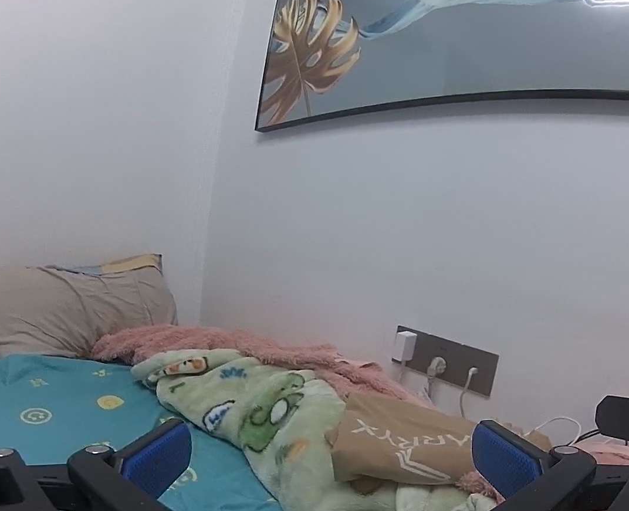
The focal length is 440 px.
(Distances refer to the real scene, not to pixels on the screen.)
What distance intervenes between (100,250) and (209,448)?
0.917m

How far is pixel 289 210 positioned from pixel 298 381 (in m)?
0.603

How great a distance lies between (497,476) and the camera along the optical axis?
103mm

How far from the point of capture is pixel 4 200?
1.157 m

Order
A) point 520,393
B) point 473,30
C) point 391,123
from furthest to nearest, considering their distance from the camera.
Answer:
point 391,123 → point 473,30 → point 520,393

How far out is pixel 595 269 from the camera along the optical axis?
0.642 m

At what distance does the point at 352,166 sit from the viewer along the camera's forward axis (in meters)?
1.109

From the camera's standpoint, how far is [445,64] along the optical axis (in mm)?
879

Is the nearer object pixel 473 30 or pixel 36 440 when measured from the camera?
pixel 36 440

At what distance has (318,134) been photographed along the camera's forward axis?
1.216 m

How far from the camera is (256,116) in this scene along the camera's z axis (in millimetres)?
1467

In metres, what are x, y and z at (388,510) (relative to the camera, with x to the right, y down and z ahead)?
(0.087, 0.303, 0.452)

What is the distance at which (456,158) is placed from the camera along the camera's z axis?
2.879 ft

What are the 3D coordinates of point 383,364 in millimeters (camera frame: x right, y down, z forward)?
(160, 252, 981)

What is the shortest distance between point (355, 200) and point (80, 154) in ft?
3.142

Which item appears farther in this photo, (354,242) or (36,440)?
(354,242)

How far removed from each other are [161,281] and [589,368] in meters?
1.304

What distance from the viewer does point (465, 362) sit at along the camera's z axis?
820 mm

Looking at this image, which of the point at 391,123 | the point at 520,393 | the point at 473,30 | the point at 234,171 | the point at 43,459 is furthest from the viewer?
the point at 234,171

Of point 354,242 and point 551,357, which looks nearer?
point 551,357

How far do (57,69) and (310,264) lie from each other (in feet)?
3.653

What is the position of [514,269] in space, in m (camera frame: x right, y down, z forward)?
(0.377, 0.019, 0.764)

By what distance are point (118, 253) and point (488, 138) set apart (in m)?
1.238
